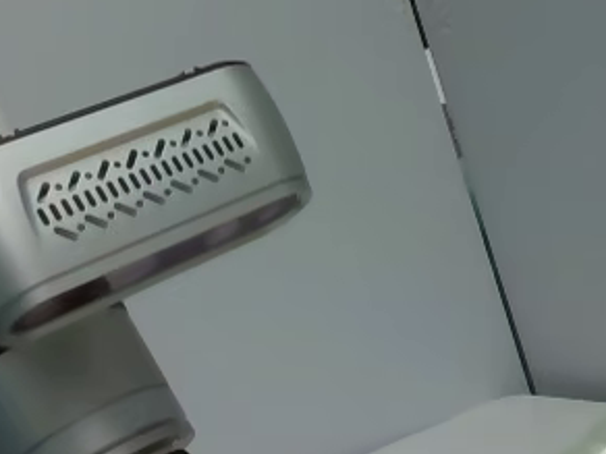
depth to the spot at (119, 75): 882mm
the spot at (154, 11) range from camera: 894mm
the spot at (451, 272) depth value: 968mm
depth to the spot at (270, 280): 916mm
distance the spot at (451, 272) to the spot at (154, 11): 300mm
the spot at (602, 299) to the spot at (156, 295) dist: 309mm
